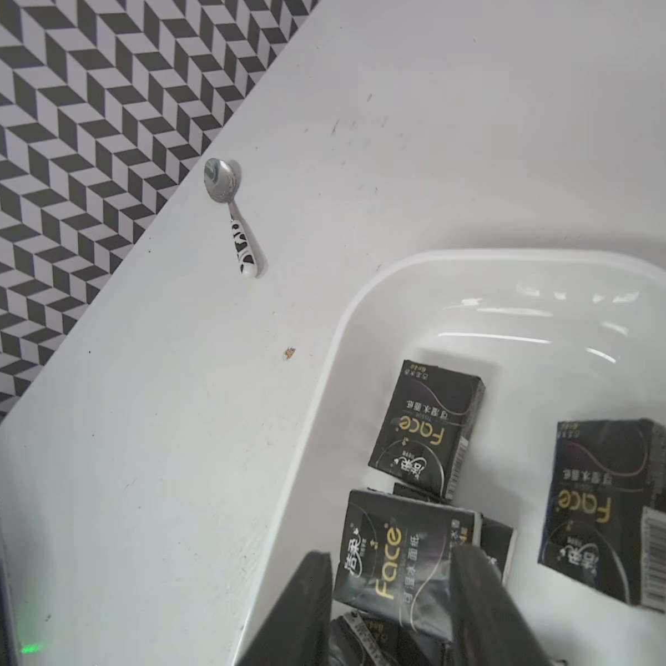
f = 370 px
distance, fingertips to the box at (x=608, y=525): 4.3 in.
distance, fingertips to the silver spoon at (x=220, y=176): 16.4 in.
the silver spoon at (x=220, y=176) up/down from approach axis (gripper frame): 2.3 in up.
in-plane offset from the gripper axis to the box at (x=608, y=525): 3.7 in right; 1.5 in down.
